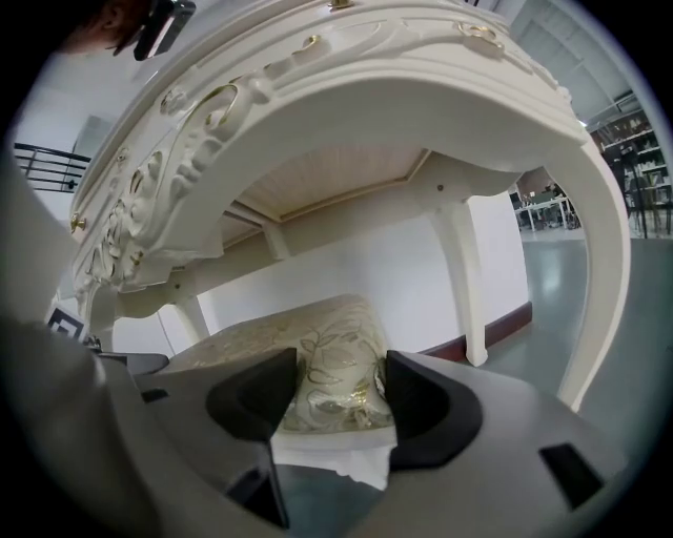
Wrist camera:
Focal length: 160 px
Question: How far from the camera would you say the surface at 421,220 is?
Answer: 46.5 centimetres

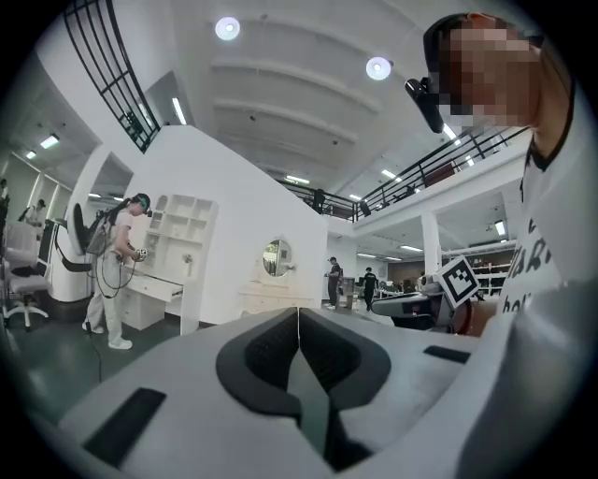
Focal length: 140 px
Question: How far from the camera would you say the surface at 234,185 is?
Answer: 220.4 centimetres

